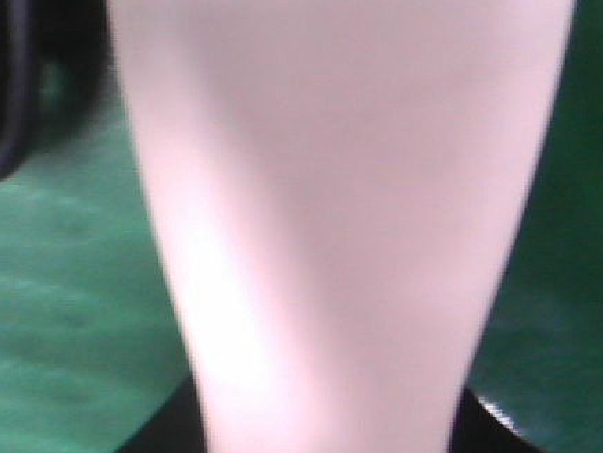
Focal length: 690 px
<question>Given 200 mm, is the spot at pixel <556, 286> nearer the camera than that?</question>
<answer>Yes.</answer>
<question>Given 39 mm, is the spot at pixel <459, 406> nearer the camera than that?</question>
<answer>No.</answer>
<question>Given 200 mm, is the spot at pixel <434, 417> nearer the camera than that?</question>
<answer>Yes.</answer>
<question>Given 41 mm, is the spot at pixel <478, 34> nearer the camera than that?</question>
<answer>No.</answer>
<question>Given 40 mm, is the spot at pixel <473, 213> nearer the camera than that?</question>
<answer>No.</answer>
